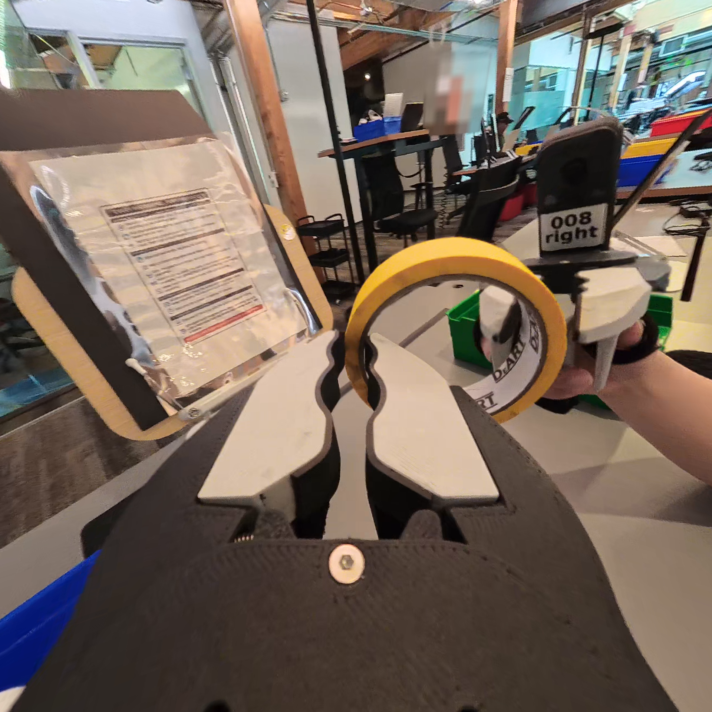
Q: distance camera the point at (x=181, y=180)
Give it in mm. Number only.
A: 379
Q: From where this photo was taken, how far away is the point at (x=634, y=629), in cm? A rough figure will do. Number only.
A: 25
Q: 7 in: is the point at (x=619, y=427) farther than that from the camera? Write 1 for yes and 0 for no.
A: 1
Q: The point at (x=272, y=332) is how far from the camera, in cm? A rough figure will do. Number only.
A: 45
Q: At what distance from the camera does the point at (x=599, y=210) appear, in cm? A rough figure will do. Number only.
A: 21
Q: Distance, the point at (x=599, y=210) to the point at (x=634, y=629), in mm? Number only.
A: 339
